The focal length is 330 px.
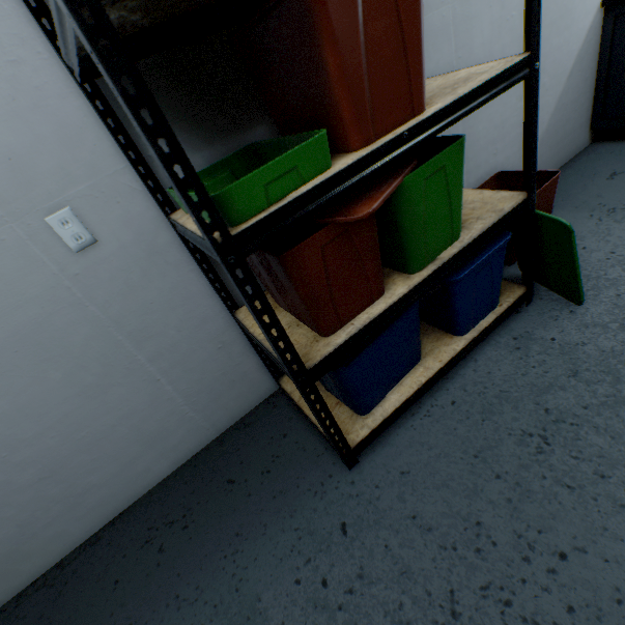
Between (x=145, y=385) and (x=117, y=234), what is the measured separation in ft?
2.07

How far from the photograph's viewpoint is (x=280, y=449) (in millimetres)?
1506

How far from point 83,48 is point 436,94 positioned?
1.03 metres

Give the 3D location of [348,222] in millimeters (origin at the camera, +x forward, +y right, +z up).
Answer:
(945, 103, 255)

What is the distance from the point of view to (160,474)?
160 centimetres

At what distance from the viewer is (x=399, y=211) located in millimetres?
1027

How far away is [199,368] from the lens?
4.98 feet

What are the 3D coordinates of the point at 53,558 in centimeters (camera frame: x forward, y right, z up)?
(146, -116, -110)

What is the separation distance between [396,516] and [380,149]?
45.8 inches

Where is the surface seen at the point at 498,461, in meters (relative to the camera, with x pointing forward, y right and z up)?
(1.15, 0.65, -0.52)

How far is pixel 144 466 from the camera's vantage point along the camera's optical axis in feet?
5.06

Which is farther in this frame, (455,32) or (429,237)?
(455,32)

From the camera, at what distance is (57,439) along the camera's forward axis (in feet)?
4.26

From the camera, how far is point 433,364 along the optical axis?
4.74 ft

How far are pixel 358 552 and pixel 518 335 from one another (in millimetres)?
1135

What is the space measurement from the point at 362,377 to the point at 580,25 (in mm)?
2639

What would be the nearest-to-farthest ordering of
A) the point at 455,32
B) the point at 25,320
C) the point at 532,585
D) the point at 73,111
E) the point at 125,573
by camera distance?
the point at 532,585 < the point at 73,111 < the point at 25,320 < the point at 125,573 < the point at 455,32

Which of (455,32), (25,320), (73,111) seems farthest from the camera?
(455,32)

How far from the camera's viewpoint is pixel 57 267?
112cm

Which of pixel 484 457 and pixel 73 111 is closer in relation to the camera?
pixel 73 111

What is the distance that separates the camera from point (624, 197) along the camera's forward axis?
78.1 inches

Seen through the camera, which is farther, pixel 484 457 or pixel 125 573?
pixel 125 573

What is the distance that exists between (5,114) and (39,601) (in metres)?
1.83
